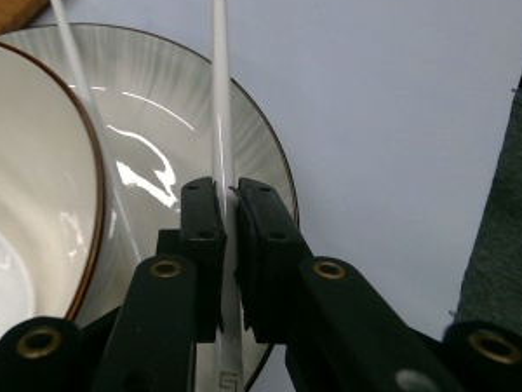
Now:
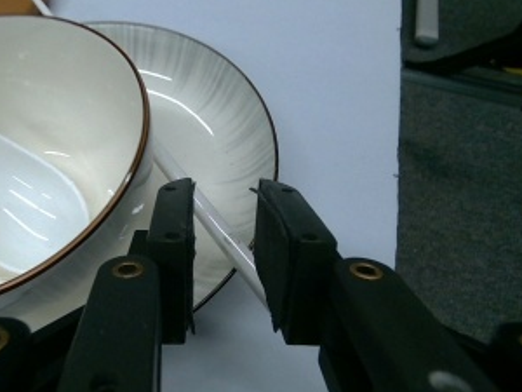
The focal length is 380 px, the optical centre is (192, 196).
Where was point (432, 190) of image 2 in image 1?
[490, 227]
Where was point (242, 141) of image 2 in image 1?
hidden
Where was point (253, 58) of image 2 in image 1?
[300, 98]
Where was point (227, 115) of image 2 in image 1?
hidden
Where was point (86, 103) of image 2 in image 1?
[52, 161]
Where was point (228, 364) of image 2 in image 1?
out of view
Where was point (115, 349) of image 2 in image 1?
on the gripper
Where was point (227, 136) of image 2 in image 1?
hidden
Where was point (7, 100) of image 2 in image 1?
out of view
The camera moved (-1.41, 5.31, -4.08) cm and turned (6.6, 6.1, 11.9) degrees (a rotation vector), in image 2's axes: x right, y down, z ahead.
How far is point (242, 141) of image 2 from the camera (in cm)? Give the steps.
In image 1: hidden, so can't triangulate
Estimated depth ≈ 18.0 cm
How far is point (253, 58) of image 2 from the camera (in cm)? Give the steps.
In image 1: (300, 98)
Lens distortion: small
Corrected for the turn = (300, 98) rotated by (-6.6, -6.1, -11.9) degrees = (239, 130)
Parallax in y = 130 - 58 = 72 px
Pixels from centre = 130 - 196 = -66 px
Depth = (focal length · move down - pixels from centre · move ahead) / parallax = (380 · 5.31 - (-66) · (-4.08)) / 72 = (2017.8 - 269.28) / 72 = 1748.52 / 72 = 24.3 cm
